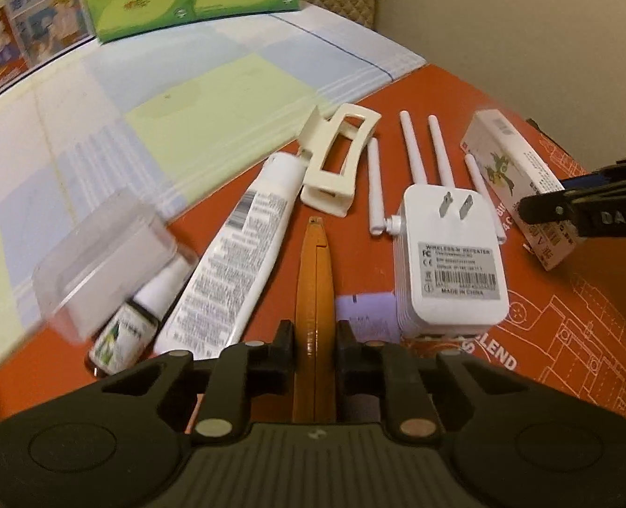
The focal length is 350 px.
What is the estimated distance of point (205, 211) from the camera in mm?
220

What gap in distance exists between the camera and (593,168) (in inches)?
24.61

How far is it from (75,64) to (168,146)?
9.68 inches

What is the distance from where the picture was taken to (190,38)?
32.9 cm

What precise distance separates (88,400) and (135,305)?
0.11 m

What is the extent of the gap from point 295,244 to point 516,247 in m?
0.16

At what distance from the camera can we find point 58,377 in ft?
0.52

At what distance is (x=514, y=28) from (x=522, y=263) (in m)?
0.68

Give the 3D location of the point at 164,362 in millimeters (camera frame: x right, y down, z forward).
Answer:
(-42, 31, 88)

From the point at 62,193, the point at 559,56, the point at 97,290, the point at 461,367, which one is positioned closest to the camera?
the point at 461,367

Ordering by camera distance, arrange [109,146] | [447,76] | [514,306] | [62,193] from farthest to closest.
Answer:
[447,76] → [109,146] → [62,193] → [514,306]

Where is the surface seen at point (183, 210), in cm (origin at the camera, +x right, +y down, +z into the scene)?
(-8.6, -2.9, 21.9)

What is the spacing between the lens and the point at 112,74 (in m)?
0.29

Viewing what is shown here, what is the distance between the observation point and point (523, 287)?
0.20 meters

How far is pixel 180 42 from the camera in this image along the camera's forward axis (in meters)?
0.32

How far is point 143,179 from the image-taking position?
229mm

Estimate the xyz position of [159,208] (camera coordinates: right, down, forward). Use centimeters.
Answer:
(-10.3, -3.0, 21.7)

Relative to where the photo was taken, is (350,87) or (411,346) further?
(350,87)

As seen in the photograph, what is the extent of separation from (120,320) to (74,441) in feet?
0.41

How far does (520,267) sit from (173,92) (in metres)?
0.32

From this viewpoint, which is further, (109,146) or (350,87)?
(350,87)

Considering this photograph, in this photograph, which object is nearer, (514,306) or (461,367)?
(461,367)

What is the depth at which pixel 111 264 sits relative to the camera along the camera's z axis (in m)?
0.18
